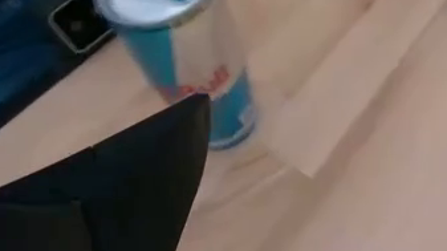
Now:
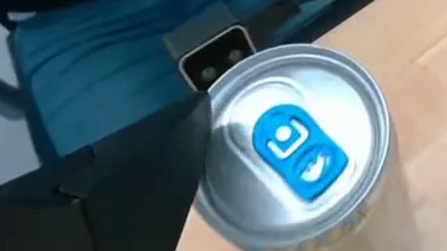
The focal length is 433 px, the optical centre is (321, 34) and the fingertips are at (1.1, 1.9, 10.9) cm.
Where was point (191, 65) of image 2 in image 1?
[61, 19]
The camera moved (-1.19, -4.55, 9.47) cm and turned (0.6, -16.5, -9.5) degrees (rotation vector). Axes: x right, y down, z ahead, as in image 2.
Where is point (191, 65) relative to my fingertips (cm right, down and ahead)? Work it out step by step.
Same point in image 1: (61, 19)
Lens distortion: small
With the camera's turn undone = (61, 19) rotated by (-0.6, 16.5, 9.5) degrees = (214, -3)
Disparity in y = -3 - 65 = -68 px
Pixels from centre = -3 - 34 = -37 px
Depth = (focal length * move down - pixels from centre * move ahead) / disparity = (433 * (-4.55) - (-37) * 9.47) / (-68) = (-1970.15 - (-350.39)) / (-68) = -1619.76 / (-68) = 23.8 cm
Right of the camera = (x - centre x) * depth / focal length = (191 - 321) * 23.8 / 433 = -7.1 cm
Down from the camera = (y - centre y) * depth / focal length = (65 - 34) * 23.8 / 433 = 1.7 cm
Offset = (right, down, depth) - fingertips = (-7.1, 1.7, 23.8) - (1.1, 1.9, 10.9) = (-8.2, -0.2, 12.9) cm
Would closing now pinch that exact spot? no
